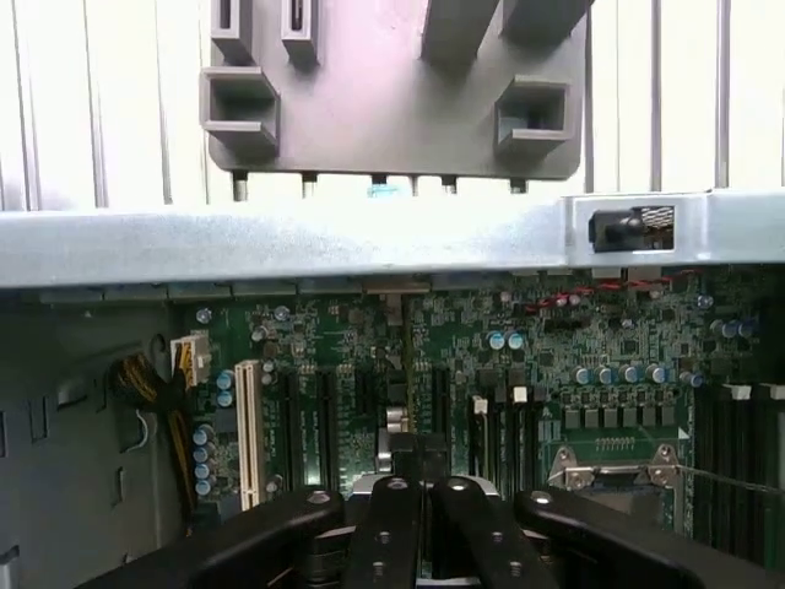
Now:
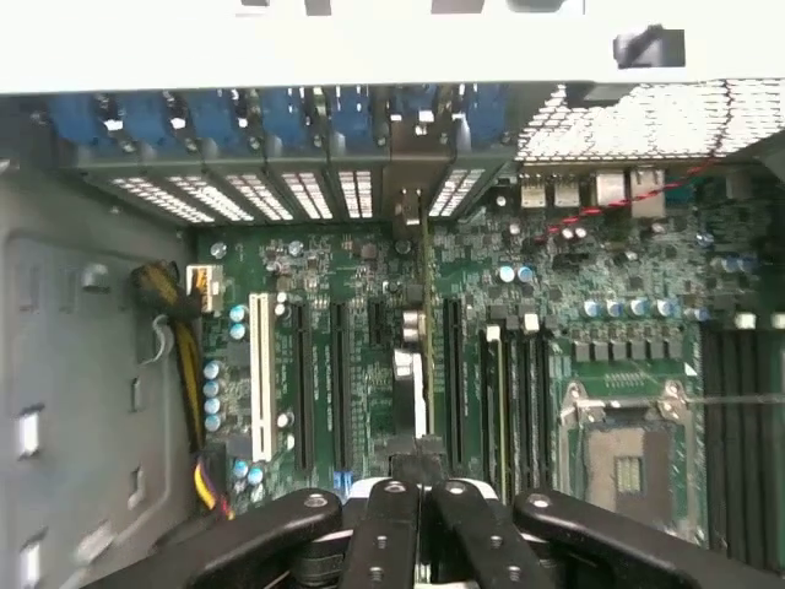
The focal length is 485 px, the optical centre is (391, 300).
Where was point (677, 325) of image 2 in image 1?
[671, 389]
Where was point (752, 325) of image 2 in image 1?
[748, 396]
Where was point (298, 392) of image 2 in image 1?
[286, 455]
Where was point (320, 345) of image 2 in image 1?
[308, 410]
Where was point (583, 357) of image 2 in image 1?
[572, 424]
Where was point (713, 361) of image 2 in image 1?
[707, 427]
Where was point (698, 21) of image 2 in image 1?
[683, 200]
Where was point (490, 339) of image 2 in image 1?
[477, 411]
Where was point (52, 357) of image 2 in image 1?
[25, 493]
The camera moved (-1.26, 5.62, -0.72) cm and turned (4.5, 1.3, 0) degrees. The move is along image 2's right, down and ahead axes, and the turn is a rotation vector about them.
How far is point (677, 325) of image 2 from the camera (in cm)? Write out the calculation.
In image 1: (671, 389)
Lens distortion: small
Without the rotation = (671, 389) rotated by (-4.5, -1.3, 0) degrees = (661, 428)
Disparity in y = 428 - 325 = 103 px
Pixels from centre = 428 - 300 = 128 px
Depth = (focal length * move down - pixels from centre * move ahead) / disparity = (485 * 5.62 - 128 * (-0.72)) / 103 = (2725.7 - (-92.16)) / 103 = 2817.86 / 103 = 27.4 cm
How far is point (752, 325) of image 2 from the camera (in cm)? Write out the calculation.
In image 1: (748, 396)
Lens distortion: small
Without the rotation = (748, 396) rotated by (-4.5, -1.3, 0) degrees = (738, 434)
Disparity in y = 434 - 325 = 109 px
Pixels from centre = 434 - 300 = 134 px
Depth = (focal length * move down - pixels from centre * move ahead) / disparity = (485 * 5.62 - 134 * (-0.72)) / 109 = (2725.7 - (-96.48)) / 109 = 2822.18 / 109 = 25.9 cm
